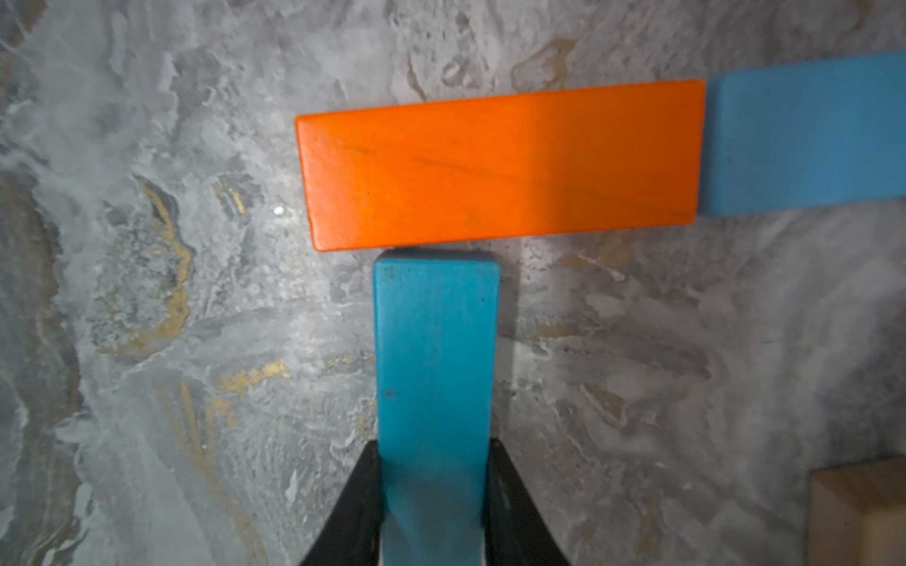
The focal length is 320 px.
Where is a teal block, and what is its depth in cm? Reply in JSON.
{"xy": [435, 289], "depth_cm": 7.7}
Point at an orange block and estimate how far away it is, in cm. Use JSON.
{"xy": [577, 160], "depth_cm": 7.0}
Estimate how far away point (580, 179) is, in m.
0.071
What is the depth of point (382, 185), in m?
0.072
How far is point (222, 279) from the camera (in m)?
0.092
